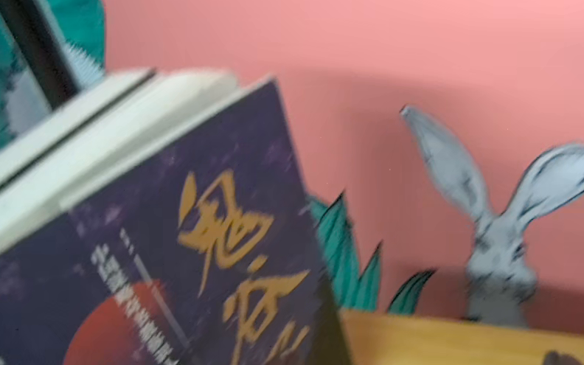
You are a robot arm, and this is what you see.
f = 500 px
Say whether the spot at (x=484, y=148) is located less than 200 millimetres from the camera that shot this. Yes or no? No.
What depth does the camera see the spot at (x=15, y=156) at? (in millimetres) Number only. 194
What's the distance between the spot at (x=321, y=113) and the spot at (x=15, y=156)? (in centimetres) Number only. 29.8
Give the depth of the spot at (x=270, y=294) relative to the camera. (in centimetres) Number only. 22.7
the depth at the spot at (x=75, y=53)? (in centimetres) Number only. 64.7
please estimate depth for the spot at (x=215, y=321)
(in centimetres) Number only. 20.8
